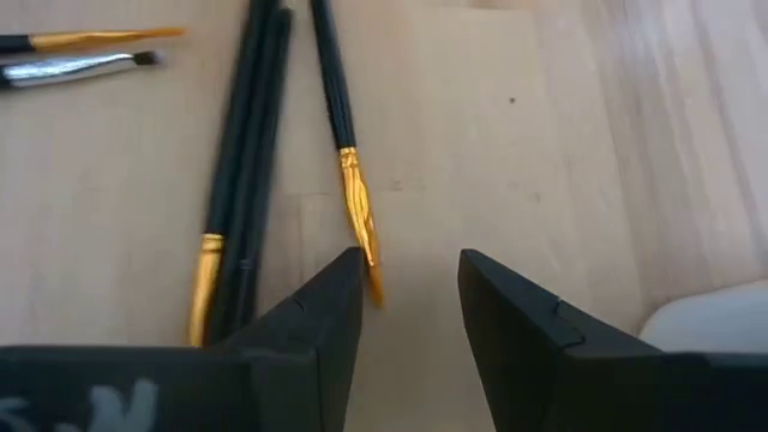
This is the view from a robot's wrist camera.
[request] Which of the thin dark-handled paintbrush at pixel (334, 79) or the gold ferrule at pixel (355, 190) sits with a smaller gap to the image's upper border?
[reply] The thin dark-handled paintbrush
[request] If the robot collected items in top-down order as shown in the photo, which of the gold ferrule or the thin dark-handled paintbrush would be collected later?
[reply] The gold ferrule
